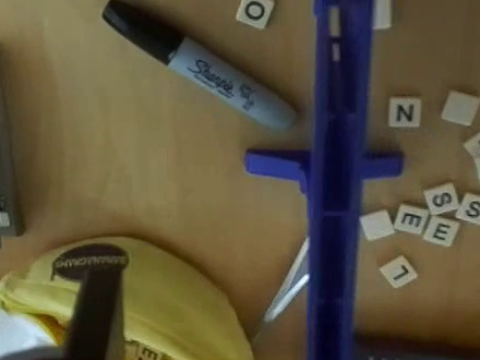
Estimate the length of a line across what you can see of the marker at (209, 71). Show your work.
True size ~ 13.7 cm
Edges: (107, 3), (292, 127)
Size in pixels = sqrt((292 - 107)**2 + (127 - 3)**2) = 223 px
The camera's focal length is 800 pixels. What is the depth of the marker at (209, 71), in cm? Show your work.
Distance = focal length * true size / size in pixels = 800 * 13.7 / 223 = 49.1 cm
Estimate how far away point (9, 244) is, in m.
0.57
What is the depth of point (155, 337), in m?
0.52
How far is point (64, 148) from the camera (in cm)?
53.8
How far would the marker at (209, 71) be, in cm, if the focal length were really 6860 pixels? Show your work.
Distance = focal length * true size / size in pixels = 6860 * 13.7 / 223 = 421.4 cm
